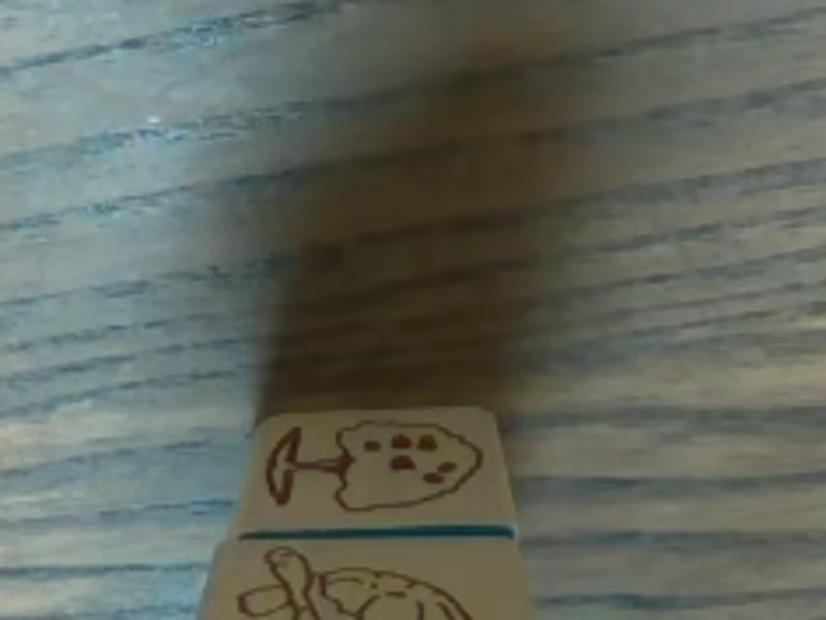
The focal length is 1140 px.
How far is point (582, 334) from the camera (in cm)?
14.0
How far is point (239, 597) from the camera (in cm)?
10.5
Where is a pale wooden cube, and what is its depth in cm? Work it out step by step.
Pixel: (383, 474)
Edge pixels: (246, 471), (502, 471)
Span in pixels = 502 − 246 = 256 px
Actual span ≈ 2.9 cm
Depth = focal length × actual span / span in pixels = 1140 × 2.9 / 256 = 12.9 cm
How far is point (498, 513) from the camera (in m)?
0.120
